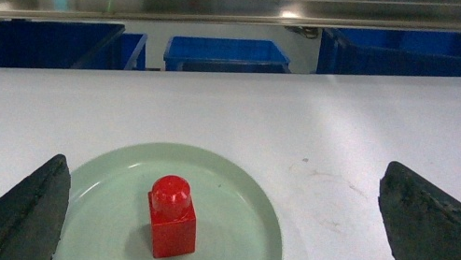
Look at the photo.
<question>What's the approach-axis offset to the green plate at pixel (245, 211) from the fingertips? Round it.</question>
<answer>Approx. 13 cm.</answer>
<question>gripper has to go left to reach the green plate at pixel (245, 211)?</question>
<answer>No.</answer>
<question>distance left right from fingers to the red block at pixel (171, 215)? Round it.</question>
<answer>Left 2 cm.</answer>
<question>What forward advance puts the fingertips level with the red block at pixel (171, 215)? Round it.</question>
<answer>Approx. 10 cm.</answer>
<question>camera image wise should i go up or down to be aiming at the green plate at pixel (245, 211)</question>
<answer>Down.</answer>
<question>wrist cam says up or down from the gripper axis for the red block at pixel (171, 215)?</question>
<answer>Down.</answer>
